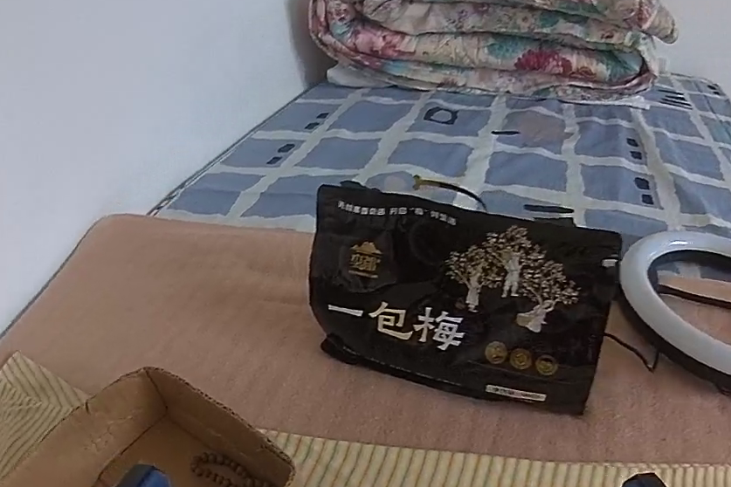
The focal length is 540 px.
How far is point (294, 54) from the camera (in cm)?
107.5
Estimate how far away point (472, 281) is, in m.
0.395
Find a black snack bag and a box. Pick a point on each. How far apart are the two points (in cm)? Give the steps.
Black snack bag: pixel (479, 304), depth ≈ 40.1 cm
Box: pixel (148, 418), depth ≈ 40.4 cm
Difference across the image ≈ 28.0 cm
Depth difference = 40.4 - 40.1 = 0.3 cm
Straight-line distance = √(difference across the image² + depth difference²) = √(28.0² + 0.3²) = 28.0 cm
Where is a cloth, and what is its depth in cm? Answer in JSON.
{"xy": [498, 17], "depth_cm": 93.8}
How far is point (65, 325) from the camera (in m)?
0.524
